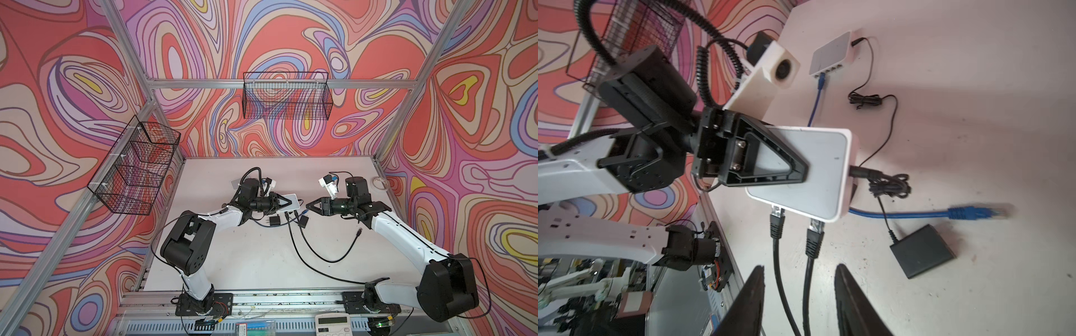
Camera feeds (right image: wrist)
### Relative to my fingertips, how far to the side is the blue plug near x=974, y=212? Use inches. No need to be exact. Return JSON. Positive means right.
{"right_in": 7}

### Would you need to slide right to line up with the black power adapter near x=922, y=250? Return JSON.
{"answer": true}

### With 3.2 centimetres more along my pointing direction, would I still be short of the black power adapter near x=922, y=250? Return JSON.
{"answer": true}

